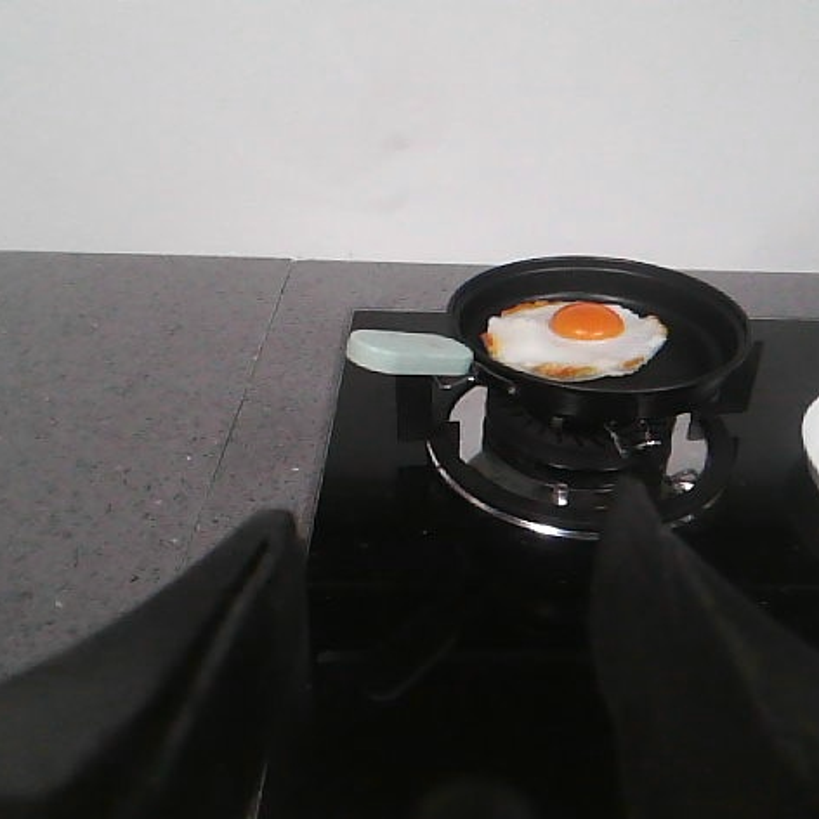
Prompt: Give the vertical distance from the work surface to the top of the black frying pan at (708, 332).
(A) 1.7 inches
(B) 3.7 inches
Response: (B)

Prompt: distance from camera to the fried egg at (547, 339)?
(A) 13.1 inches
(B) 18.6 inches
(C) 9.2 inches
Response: (B)

